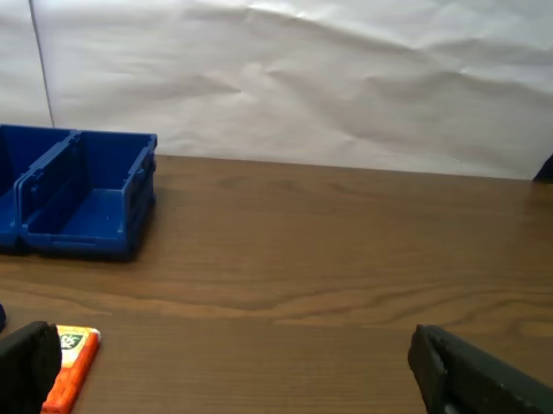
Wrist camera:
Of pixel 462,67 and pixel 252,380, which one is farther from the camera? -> pixel 462,67
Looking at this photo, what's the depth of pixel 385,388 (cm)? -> 27.1 cm
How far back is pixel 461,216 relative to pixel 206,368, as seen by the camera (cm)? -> 24.2 cm
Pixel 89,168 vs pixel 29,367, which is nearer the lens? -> pixel 29,367
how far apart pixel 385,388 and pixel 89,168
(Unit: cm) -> 40.4 cm
